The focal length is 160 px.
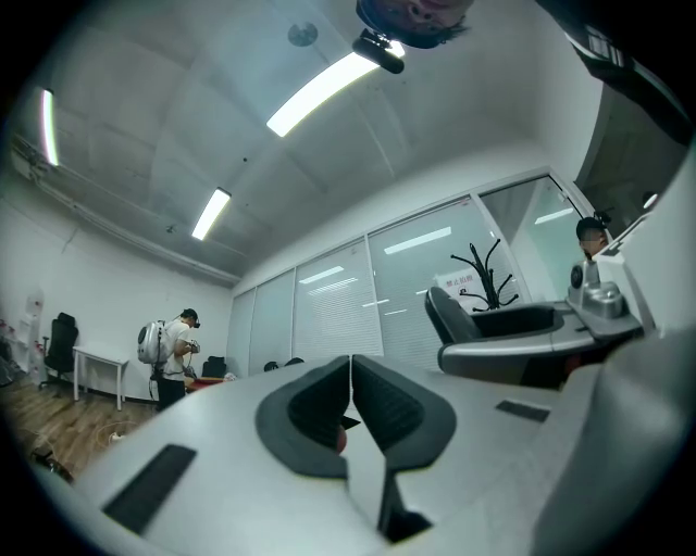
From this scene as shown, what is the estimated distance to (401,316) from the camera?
1195 millimetres

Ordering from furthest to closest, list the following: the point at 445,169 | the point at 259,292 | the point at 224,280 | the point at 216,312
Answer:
the point at 224,280
the point at 216,312
the point at 259,292
the point at 445,169

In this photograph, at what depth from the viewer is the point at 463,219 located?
1125 millimetres

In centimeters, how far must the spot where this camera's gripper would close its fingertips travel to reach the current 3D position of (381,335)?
121.1

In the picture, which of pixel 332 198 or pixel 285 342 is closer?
pixel 285 342

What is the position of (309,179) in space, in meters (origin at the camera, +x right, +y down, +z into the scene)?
(-0.557, -1.322, 2.048)

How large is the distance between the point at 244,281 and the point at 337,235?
219.5cm

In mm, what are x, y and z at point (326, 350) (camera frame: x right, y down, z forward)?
(-214, 705, 1444)

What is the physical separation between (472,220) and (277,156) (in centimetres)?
231.8

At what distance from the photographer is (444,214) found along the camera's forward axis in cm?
123.0

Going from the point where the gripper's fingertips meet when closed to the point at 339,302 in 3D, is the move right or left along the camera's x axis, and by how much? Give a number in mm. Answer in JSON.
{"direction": "left", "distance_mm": 101}

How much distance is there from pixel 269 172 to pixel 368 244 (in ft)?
5.822

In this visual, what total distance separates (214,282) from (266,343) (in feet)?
6.382

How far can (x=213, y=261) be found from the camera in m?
2.778

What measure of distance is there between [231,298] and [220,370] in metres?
1.440

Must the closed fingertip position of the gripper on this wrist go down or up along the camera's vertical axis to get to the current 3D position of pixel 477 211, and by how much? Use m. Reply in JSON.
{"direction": "up", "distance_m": 0.569}

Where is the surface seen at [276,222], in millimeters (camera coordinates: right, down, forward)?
(-1301, -949, 2713)

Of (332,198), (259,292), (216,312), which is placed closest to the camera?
(332,198)

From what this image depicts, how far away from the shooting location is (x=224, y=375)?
227.7 cm

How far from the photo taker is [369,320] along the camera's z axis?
4.346 feet

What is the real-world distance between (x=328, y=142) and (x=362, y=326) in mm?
2129

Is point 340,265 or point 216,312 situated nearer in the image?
point 340,265

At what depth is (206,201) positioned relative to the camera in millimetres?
2090

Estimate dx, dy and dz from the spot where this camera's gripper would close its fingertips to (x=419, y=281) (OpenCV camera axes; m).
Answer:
(0.523, -0.002, 1.088)

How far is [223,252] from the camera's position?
291.1 cm

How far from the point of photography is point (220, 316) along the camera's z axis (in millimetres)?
2650

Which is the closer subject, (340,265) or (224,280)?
(340,265)
